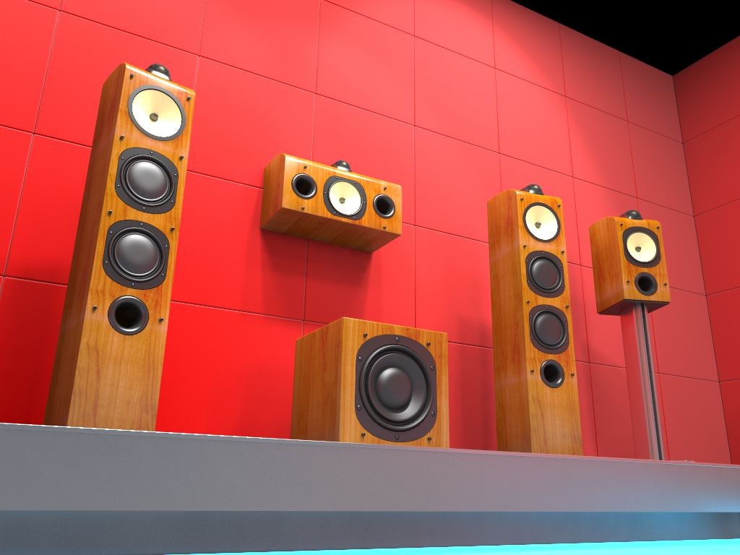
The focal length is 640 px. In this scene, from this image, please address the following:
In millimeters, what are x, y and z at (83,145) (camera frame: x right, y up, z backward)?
(-984, 453, -2201)

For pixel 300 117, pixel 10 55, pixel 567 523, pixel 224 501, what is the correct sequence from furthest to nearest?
1. pixel 300 117
2. pixel 10 55
3. pixel 567 523
4. pixel 224 501

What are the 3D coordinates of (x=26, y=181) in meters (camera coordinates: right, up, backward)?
(-1.11, 0.31, -2.08)

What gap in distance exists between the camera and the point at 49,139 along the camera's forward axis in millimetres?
2149

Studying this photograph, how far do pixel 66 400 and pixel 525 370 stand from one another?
57.1 inches

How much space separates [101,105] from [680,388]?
305 cm

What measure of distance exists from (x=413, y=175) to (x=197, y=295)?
1.14 meters

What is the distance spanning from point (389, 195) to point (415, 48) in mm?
1008

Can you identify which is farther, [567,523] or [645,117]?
[645,117]

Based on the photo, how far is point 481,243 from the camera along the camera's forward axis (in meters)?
2.97

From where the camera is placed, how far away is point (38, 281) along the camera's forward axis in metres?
2.02

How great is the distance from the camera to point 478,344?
2804mm

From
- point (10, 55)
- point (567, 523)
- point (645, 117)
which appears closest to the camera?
point (567, 523)

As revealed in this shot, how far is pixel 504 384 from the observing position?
92.6 inches

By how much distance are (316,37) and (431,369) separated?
65.7 inches

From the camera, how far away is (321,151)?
2.67 m

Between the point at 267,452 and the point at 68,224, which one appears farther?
the point at 68,224

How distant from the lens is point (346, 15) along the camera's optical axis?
294 centimetres

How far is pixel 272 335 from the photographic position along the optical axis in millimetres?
2349

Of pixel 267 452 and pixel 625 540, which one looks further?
pixel 625 540

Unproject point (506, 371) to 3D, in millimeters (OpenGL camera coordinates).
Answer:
(502, -343, -2351)

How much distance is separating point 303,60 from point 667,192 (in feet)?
7.68

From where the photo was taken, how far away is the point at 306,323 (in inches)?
95.6
